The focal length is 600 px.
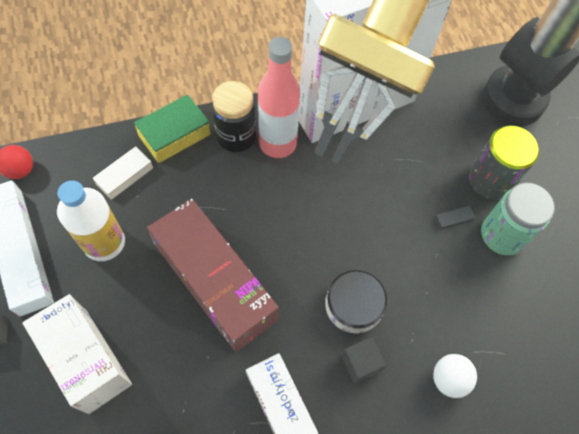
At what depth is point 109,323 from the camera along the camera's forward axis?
84.6 centimetres

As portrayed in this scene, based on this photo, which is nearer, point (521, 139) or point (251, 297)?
point (251, 297)

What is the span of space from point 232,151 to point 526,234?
18.19 inches

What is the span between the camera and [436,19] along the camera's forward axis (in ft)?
2.720

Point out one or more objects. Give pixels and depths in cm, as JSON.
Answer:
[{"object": "sponge", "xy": [173, 127], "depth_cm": 93.5}, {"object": "box", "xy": [77, 354], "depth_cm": 74.7}, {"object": "block", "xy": [454, 218], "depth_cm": 91.5}, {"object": "bottle", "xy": [279, 101], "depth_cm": 83.1}]

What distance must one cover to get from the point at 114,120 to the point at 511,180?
1.396 meters

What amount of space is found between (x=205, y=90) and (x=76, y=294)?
1245mm

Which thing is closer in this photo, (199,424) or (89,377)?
(89,377)

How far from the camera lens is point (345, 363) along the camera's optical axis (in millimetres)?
827

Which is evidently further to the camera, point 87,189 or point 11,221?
point 11,221

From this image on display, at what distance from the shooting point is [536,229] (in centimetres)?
81.9

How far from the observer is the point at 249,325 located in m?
0.781

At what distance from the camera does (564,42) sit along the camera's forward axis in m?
0.847

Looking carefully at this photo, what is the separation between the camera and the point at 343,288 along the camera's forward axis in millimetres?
839

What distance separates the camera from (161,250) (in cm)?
86.0

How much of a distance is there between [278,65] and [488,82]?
41.8 cm

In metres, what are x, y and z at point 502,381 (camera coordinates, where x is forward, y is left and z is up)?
(0.826, -0.299, -0.230)

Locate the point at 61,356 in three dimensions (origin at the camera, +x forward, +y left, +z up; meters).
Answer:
(0.746, 0.276, -0.169)
